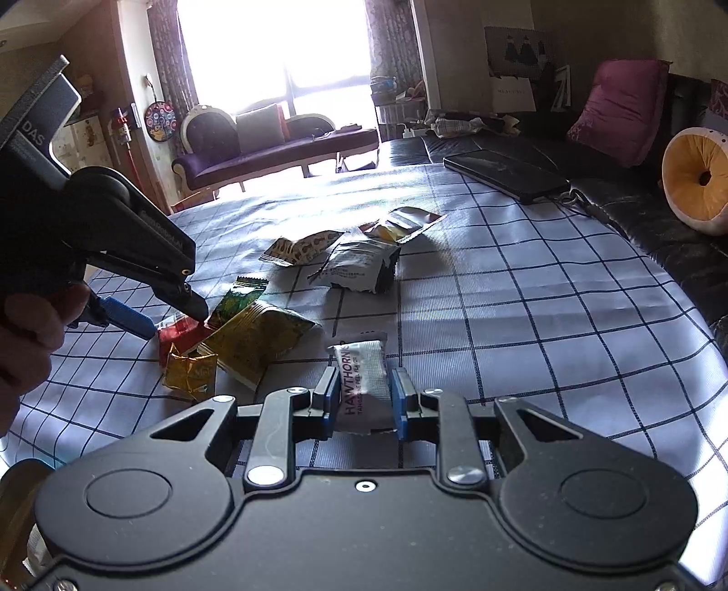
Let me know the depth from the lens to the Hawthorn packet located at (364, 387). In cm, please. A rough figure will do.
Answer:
13 centimetres or so.
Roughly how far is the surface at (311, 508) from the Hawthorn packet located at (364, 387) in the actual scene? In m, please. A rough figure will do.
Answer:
About 0.08 metres.
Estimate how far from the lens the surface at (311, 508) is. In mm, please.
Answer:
It's 48 millimetres away.
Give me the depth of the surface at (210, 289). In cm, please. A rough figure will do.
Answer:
I'd estimate 28 centimetres.
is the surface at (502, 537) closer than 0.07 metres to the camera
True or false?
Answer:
true
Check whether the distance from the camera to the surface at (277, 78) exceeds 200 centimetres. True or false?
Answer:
true
